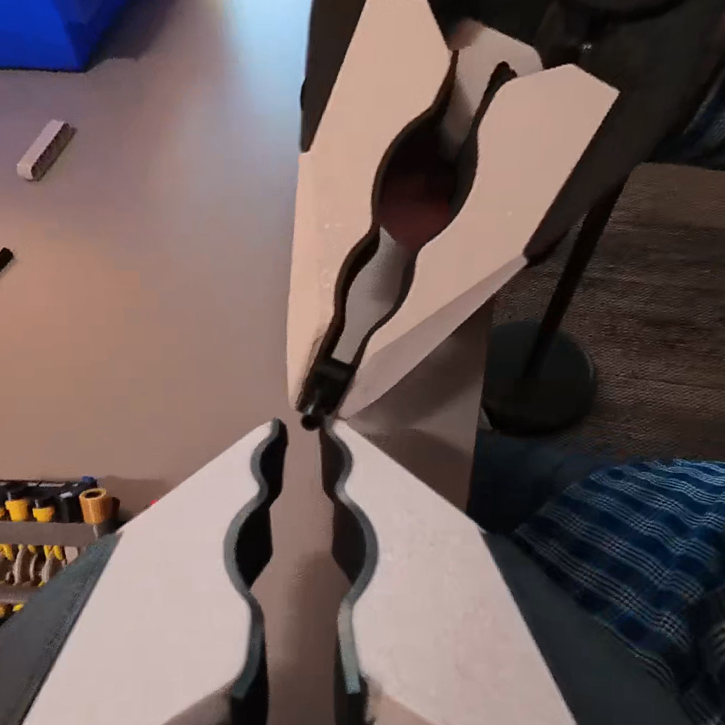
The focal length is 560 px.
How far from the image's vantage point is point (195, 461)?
195mm

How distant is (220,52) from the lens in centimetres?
34.9

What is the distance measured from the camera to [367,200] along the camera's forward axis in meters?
0.154

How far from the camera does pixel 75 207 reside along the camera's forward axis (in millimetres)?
278

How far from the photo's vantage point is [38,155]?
0.949ft

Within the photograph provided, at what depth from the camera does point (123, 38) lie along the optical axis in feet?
1.188

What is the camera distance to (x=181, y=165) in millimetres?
293

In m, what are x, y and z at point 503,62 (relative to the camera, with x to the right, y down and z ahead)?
(0.032, -0.069, 0.163)

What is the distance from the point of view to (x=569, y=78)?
15.6 cm

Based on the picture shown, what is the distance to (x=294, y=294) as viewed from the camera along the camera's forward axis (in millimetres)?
157
